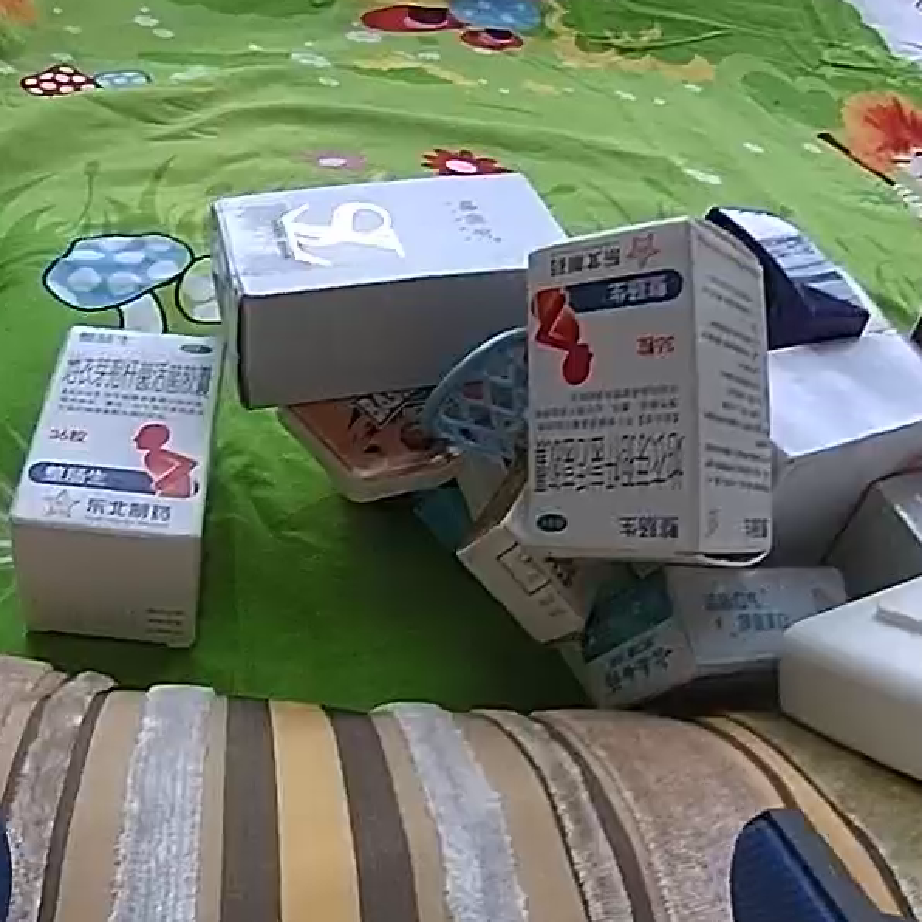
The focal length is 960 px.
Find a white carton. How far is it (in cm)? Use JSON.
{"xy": [121, 446], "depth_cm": 20.6}
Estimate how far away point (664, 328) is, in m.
0.18
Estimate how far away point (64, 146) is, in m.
0.36
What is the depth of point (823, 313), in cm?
23.1
